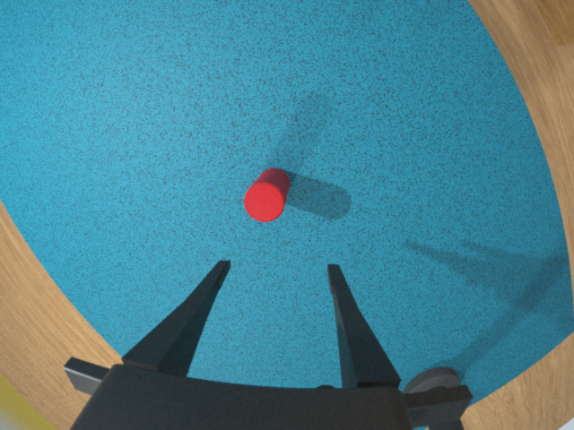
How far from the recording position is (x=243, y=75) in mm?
256

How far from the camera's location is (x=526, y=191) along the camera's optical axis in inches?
10.54

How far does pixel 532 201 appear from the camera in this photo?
271 millimetres

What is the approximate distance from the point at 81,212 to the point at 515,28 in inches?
65.45

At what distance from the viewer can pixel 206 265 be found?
1.050 ft

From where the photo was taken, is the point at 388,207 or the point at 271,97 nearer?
the point at 271,97

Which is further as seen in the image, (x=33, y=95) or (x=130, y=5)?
(x=33, y=95)

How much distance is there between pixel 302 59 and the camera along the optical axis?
0.814 feet

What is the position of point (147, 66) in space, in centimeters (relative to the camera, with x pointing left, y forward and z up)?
(14.3, 25.6, 15.2)

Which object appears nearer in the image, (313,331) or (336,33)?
(336,33)

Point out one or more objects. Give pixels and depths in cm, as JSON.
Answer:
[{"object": "cylinder", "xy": [267, 195], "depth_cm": 21.8}]

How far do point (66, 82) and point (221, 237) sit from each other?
0.884ft

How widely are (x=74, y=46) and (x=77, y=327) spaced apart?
6.646ft

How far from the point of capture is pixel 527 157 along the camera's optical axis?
10.07 inches

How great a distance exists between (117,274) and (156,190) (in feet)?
0.44

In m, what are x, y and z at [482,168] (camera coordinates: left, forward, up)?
(-0.208, 0.266, 0.049)

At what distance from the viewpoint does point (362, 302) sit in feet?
1.06

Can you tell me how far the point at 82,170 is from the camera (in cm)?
29.5
